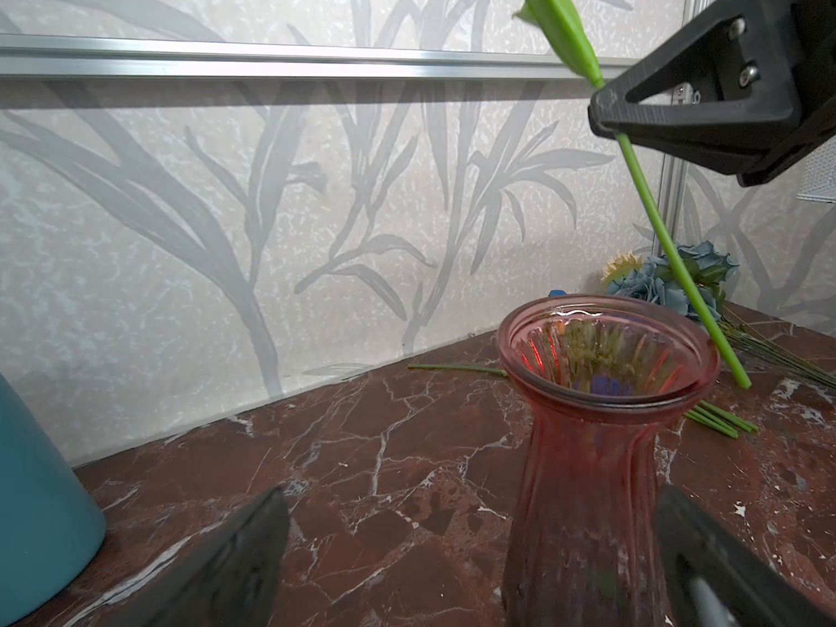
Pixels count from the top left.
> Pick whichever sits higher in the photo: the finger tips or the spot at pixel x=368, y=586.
The finger tips
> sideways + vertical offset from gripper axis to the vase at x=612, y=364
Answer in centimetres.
Right: 8.2 cm, down: 4.1 cm
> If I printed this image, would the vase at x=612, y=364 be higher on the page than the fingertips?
Yes
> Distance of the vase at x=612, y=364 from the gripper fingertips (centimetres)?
Around 14.4 cm
